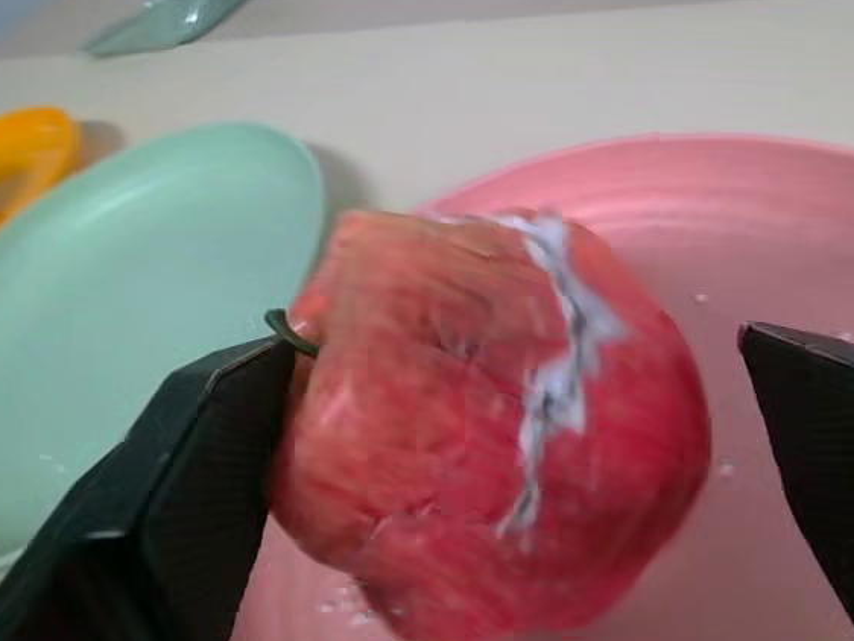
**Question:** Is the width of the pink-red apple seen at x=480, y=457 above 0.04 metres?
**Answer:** yes

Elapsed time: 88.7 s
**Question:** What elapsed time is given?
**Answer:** 88.7 s

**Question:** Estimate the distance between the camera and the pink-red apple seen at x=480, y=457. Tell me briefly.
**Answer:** It's 0.082 metres away.

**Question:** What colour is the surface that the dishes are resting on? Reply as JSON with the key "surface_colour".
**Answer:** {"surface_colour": "off-white"}

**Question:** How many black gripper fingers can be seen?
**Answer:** Two black gripper fingers can be seen.

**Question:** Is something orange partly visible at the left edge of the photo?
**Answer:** Yes, part of an orange object shows at the left edge.

